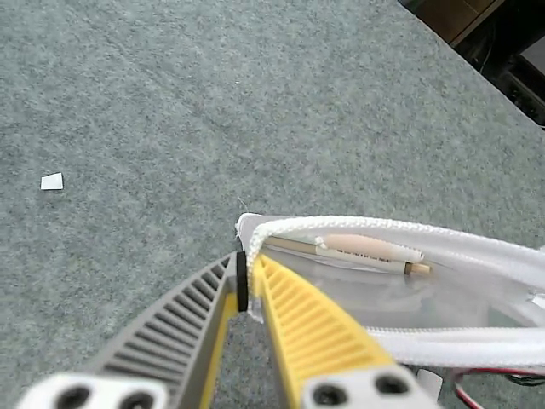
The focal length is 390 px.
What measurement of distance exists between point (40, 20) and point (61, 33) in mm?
20

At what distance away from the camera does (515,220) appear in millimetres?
403

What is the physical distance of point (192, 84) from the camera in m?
0.34

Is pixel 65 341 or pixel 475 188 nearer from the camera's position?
pixel 65 341

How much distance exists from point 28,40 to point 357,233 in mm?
305

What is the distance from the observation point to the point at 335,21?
0.41 m

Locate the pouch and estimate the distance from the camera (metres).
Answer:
(442, 299), 0.188 metres

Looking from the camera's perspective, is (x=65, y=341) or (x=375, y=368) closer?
(x=375, y=368)

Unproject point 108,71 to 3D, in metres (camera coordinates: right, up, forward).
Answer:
(-0.129, 0.108, 0.323)

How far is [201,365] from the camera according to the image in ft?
0.30

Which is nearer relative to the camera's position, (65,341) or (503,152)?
(65,341)

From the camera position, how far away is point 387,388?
0.256 ft

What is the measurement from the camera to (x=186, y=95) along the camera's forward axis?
0.34 meters

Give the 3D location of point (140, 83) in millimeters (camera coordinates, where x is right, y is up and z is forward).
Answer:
(-104, 100, 328)

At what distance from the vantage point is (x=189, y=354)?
0.290 ft

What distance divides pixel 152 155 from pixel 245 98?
3.95 inches

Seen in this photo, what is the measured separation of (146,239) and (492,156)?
0.36m

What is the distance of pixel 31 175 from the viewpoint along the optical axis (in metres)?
0.28
